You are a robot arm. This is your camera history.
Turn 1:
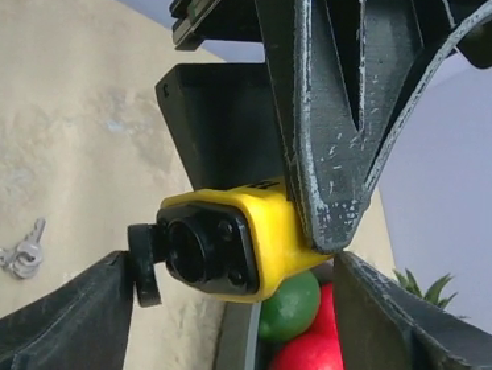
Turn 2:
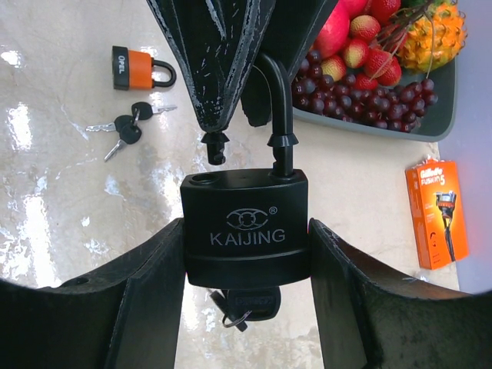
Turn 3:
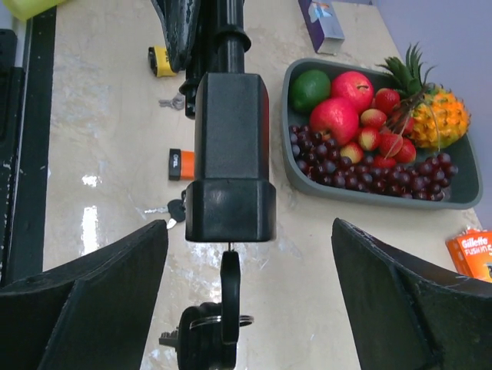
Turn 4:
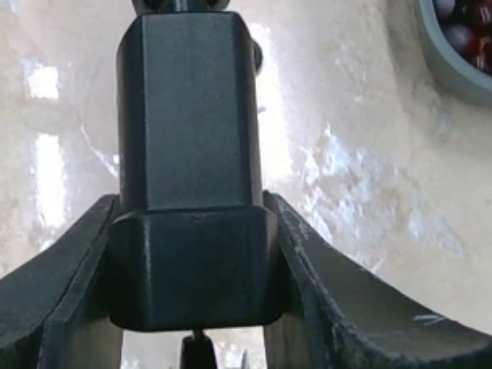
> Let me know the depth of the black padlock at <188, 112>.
10.3 centimetres.
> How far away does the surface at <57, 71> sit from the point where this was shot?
43.6 centimetres.
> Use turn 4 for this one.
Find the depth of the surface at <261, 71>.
44.0 centimetres.
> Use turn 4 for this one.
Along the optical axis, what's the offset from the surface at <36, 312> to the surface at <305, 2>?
37.3 centimetres.
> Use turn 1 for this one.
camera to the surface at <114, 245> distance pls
41.4 centimetres.
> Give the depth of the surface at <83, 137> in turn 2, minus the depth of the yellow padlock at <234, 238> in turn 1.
20.8 centimetres.
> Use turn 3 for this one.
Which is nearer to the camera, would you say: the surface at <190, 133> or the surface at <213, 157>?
The surface at <213, 157>.
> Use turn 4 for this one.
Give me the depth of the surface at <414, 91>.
44.0 centimetres.
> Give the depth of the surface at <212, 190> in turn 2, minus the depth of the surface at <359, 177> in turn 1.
-2.2 centimetres.
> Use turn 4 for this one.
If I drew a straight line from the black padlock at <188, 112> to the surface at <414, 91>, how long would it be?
36.2 centimetres.
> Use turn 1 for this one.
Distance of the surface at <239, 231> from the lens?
12.6 centimetres.
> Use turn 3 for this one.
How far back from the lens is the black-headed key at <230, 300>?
9.2 centimetres.
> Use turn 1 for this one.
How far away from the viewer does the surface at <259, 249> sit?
12.6 centimetres.
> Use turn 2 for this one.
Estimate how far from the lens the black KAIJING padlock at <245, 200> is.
11.9 centimetres.
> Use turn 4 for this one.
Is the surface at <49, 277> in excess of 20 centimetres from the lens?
Nope.
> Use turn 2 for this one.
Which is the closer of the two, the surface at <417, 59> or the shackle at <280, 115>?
The shackle at <280, 115>.
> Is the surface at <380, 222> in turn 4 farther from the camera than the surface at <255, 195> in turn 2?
Yep.
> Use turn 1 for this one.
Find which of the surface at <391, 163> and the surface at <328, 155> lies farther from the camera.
The surface at <391, 163>.
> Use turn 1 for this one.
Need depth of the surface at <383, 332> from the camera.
10.1 centimetres.
